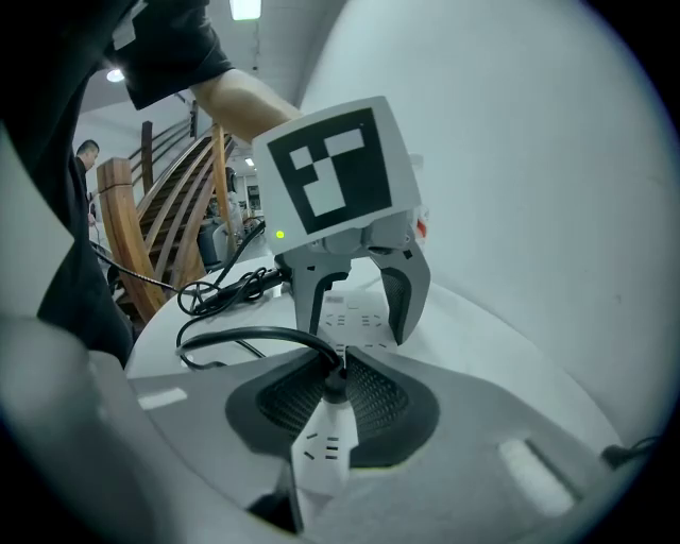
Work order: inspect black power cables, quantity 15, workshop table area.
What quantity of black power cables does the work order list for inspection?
The work order lists 15 black power cables.
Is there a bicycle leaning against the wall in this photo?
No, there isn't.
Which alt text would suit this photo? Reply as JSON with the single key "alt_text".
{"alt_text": "Two grippers working with a black cable and a white power strip on a white table"}
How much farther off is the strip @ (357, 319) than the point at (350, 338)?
1.1 inches
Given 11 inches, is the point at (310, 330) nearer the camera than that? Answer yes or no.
yes
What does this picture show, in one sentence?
A fisheye view shows gripper jaws holding the end of a black cable over a white power strip on a white table, with a second gripper bearing a black-and-white marker opposite and a wooden staircase behind.
